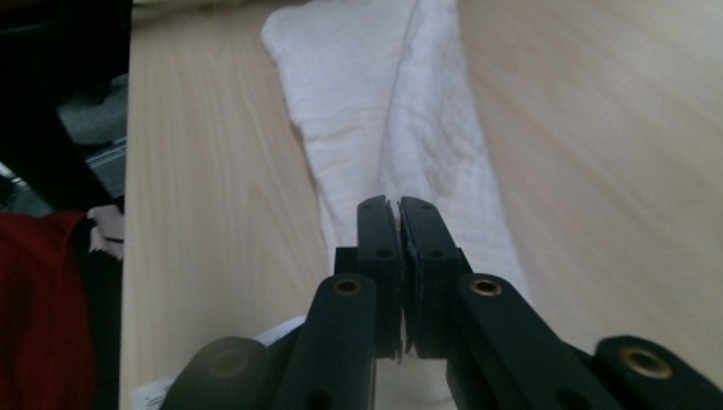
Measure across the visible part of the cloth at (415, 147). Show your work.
Real size ≈ 9.0 cm
Endpoints: (312, 174), (481, 131)
Apparent size = √((481 - 312)² + (174 - 131)²) = 174 px
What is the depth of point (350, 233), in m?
0.169
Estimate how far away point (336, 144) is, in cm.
20.5
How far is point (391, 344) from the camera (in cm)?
7.6
